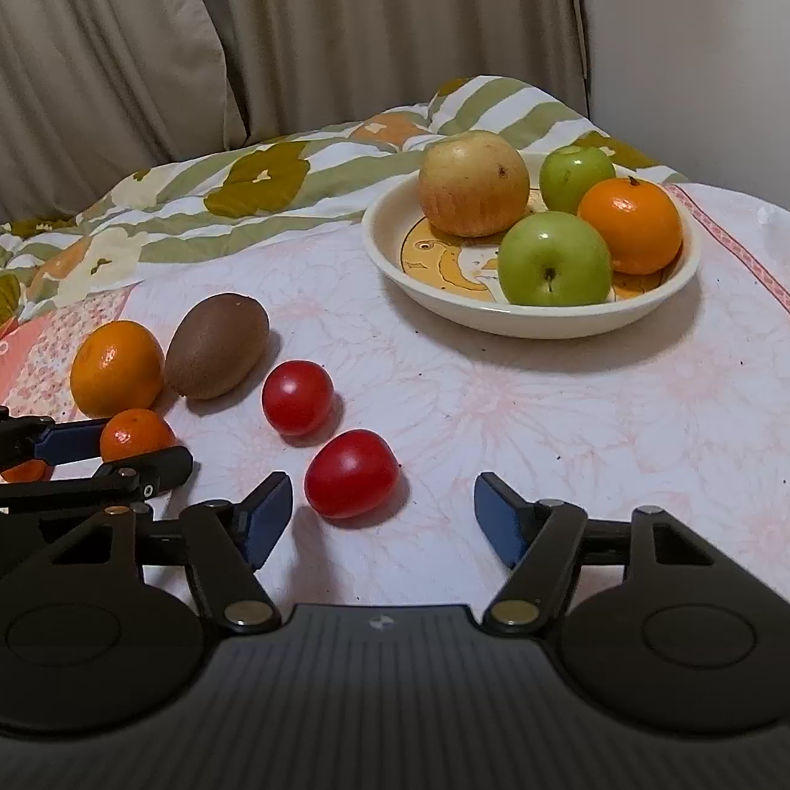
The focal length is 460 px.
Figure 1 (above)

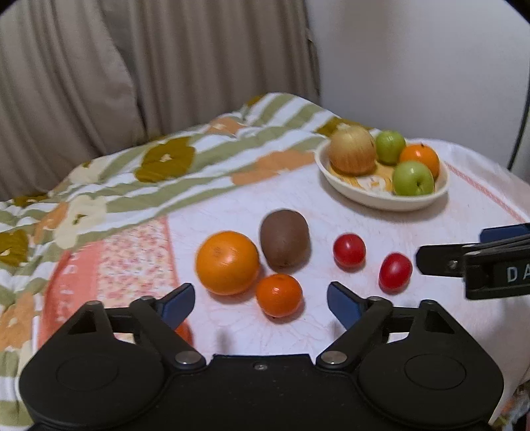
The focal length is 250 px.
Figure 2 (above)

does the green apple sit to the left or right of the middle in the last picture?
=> Right.
